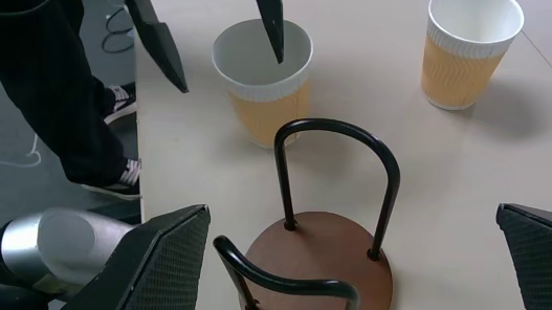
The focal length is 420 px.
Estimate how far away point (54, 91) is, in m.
0.867
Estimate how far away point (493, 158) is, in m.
0.336
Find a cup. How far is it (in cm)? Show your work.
Location: (477, 20)
Edge pixels: (426, 43), (505, 51)
Size in the image = √((505 - 426)² + (51 - 43)²) = 79 px
True size ≈ 6.0 cm
Depth = focal length · true size / size in the image = 420 · 6.0 / 79 = 31.9 cm
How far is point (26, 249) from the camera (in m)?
0.387
